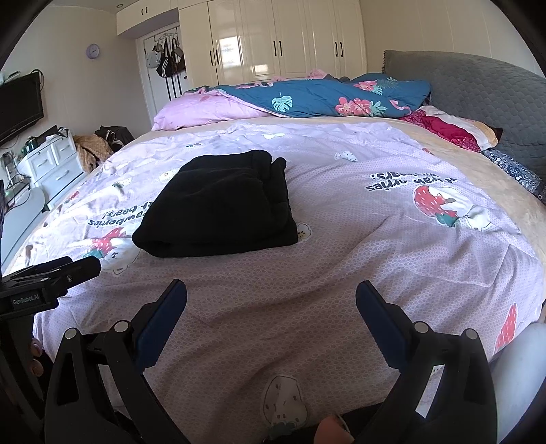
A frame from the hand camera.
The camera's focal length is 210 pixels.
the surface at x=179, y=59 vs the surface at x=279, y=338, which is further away the surface at x=179, y=59
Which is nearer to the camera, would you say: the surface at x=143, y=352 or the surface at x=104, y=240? the surface at x=143, y=352
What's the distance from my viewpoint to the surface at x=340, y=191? 34.6 centimeters
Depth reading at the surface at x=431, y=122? 78.0 centimeters
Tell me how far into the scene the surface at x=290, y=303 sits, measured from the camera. 17.4 centimeters
